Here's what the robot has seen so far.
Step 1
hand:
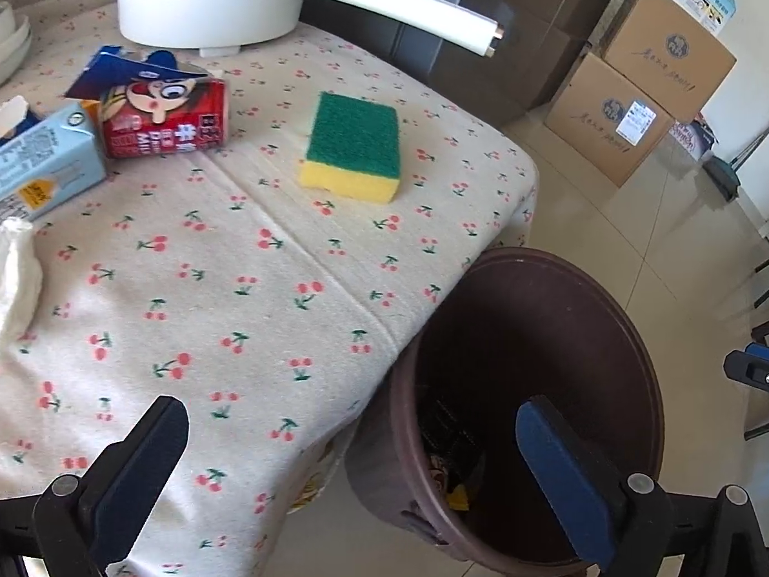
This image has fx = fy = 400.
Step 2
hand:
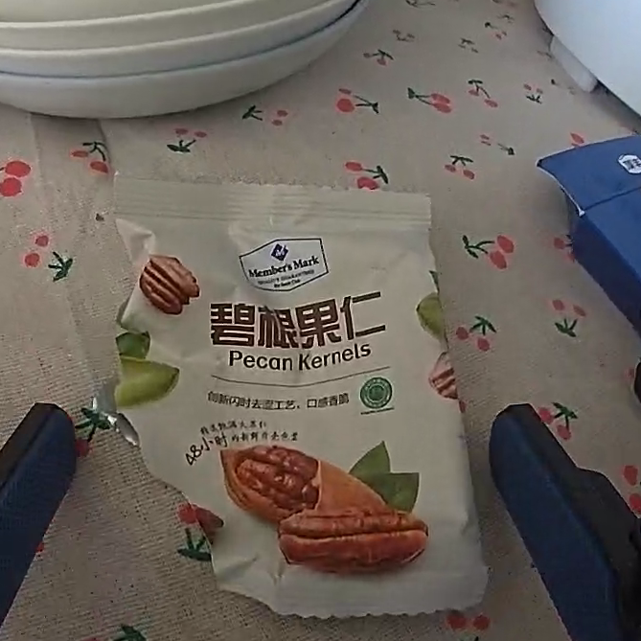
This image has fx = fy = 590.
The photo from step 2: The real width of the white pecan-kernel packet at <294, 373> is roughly 2.8 inches.
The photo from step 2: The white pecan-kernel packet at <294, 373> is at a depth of 4.8 inches.
